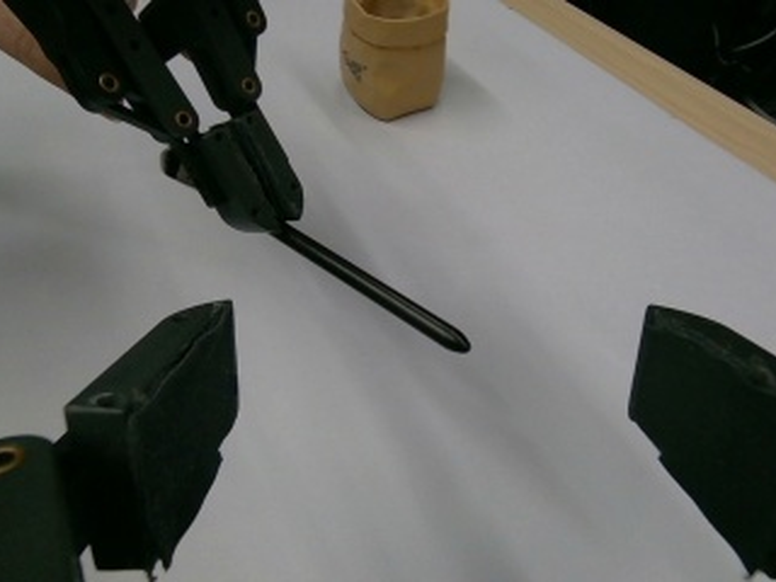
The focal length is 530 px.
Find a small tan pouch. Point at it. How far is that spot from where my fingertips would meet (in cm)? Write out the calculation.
Where the fingertips would meet: pixel (424, 321), depth ≈ 11.2 cm
Small tan pouch: pixel (396, 30), depth ≈ 33.9 cm
Ahead = object depth − fingertip depth = 33.9 − 11.2 = 22.7 cm
Right of the fingertips ≈ 0.0 cm
Down from the fingertips ≈ -17.4 cm
Distance = √(ahead² + right² + down²) = √(22.7² + 0.0² + (-17.4)²) = 28.6 cm
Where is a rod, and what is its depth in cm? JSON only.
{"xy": [437, 331], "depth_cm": 16.0}
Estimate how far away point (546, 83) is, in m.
0.430
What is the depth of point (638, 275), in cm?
30.9
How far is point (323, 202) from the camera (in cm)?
34.4
